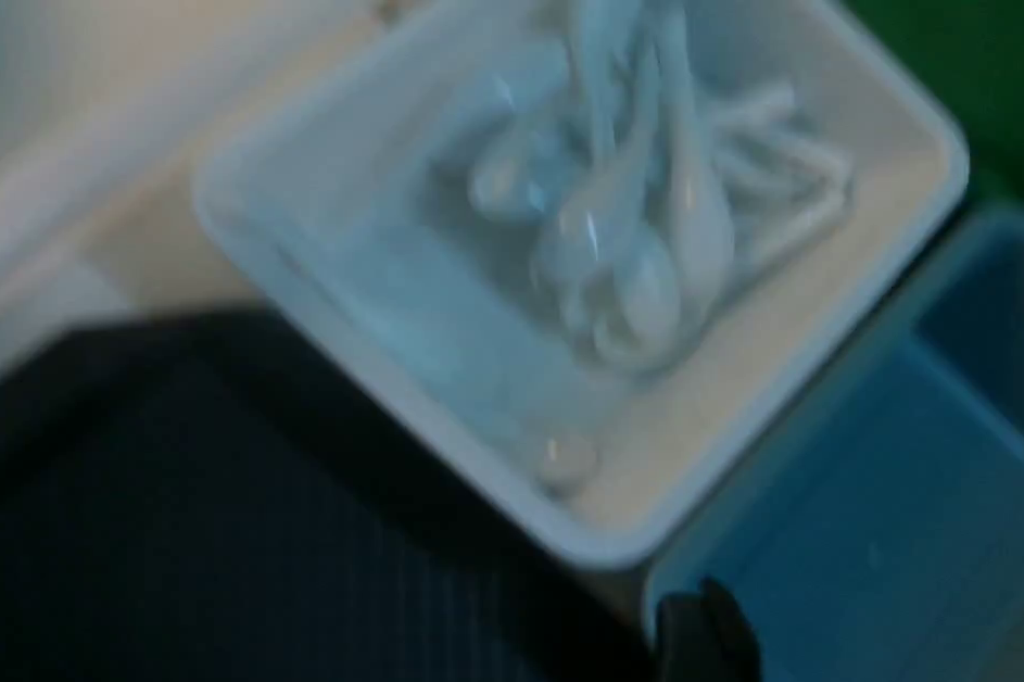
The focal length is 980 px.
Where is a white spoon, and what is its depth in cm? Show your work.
Location: (699, 210)
Opposite edges: (659, 52), (717, 299)
Apparent size = √((717 − 659)² + (299 − 52)²) = 254 px
Real size ≈ 11.8 cm
Depth = focal length × real size ÷ apparent size = 980 × 11.8 ÷ 254 = 45.5 cm
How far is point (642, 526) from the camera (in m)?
0.334
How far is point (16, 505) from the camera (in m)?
0.357
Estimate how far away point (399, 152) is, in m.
0.410
